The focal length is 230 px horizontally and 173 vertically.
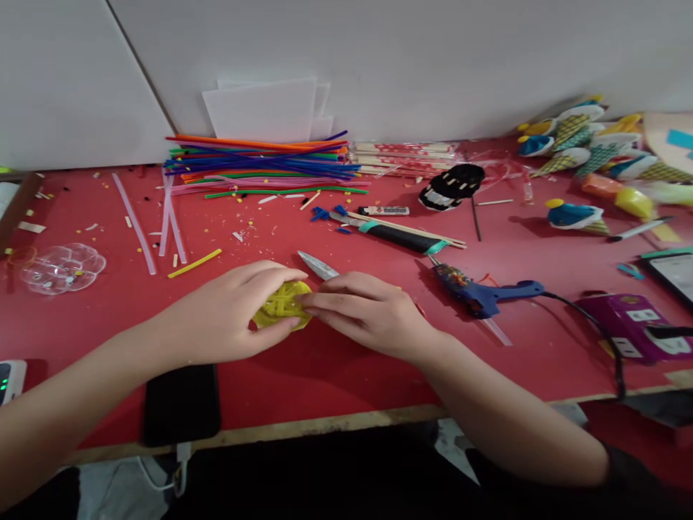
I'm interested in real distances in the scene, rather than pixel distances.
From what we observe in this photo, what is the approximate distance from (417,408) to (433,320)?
13.4 centimetres

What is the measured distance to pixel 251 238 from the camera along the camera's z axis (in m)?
0.33

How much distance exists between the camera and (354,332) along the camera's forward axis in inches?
8.35

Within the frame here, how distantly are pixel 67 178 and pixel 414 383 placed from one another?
70.3 centimetres

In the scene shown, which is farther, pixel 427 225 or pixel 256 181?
pixel 427 225

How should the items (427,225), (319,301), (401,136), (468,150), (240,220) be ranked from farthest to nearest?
1. (468,150)
2. (401,136)
3. (427,225)
4. (240,220)
5. (319,301)

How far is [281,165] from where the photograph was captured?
387mm

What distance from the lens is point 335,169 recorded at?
416 mm

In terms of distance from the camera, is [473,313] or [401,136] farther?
[401,136]

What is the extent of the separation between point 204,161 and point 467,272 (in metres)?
0.49

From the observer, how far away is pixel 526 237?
476 mm

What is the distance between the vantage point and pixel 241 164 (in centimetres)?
36.6

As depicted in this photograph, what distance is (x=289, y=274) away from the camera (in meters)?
0.19

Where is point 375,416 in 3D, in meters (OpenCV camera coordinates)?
(0.027, 0.231, 0.266)

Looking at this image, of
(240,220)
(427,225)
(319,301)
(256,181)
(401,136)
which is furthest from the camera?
(401,136)

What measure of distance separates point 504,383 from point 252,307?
25.5 centimetres

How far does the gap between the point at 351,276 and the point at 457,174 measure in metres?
0.30

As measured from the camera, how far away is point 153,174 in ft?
1.14

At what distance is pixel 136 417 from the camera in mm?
186

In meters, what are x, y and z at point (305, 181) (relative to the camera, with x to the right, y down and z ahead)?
(-0.079, -0.189, 0.414)

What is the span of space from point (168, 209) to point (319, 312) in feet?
1.12

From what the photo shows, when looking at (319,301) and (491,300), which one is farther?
(491,300)

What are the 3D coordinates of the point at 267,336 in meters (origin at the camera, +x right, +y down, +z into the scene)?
(-0.064, 0.082, 0.171)
